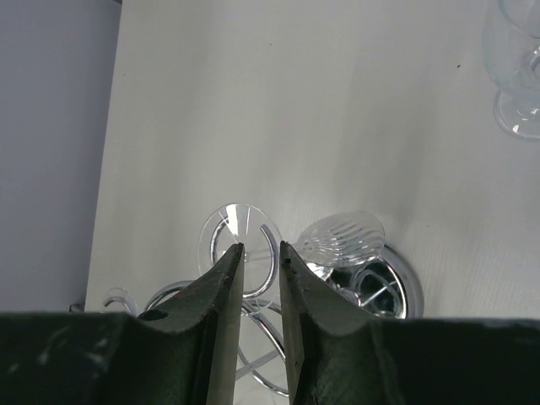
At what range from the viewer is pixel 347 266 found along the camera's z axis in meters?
0.38

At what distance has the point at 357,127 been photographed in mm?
386

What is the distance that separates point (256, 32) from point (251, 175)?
208 millimetres

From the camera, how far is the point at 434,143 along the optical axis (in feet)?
1.11

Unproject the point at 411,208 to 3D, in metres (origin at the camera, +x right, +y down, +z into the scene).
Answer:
(0.150, 0.004, 0.350)

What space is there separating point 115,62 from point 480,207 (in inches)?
28.74

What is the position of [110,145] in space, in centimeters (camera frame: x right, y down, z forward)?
(-33.9, -12.8, 70.1)

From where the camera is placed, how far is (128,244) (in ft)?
2.14

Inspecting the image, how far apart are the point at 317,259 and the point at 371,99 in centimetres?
19.6

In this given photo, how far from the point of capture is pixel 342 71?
397mm

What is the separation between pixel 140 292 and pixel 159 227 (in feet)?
0.45

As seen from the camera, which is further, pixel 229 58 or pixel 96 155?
pixel 96 155

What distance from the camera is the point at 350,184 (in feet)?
1.28

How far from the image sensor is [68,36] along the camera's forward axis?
67.2cm

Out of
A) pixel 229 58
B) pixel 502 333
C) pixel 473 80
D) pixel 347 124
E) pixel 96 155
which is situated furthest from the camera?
pixel 96 155

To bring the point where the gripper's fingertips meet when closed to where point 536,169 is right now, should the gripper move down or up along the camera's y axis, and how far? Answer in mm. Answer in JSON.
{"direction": "up", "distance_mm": 52}

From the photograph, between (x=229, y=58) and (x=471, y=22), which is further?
(x=229, y=58)

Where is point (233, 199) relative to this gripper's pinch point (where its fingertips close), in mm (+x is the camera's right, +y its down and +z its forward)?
(-51, -29, 347)

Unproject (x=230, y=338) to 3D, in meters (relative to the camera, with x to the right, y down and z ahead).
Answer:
(-0.012, 0.042, 0.103)

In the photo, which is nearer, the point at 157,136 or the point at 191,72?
the point at 191,72

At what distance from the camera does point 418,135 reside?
347 mm

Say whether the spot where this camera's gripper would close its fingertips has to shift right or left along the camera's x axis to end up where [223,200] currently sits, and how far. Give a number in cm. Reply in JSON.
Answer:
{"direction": "left", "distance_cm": 6.8}

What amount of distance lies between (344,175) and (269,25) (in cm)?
24.5

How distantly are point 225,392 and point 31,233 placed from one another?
0.78 meters

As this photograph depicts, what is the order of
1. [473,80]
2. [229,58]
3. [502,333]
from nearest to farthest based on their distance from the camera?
[502,333]
[473,80]
[229,58]

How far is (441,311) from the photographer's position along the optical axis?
1.087 feet

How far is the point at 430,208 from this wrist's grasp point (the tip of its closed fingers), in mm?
255
